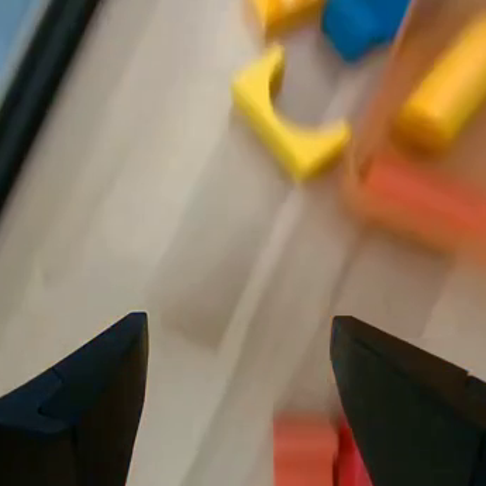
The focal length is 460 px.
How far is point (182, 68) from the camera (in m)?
0.26
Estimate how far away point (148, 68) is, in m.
0.26
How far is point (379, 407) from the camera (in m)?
0.08
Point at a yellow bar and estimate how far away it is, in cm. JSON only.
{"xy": [472, 65], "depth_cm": 21.4}
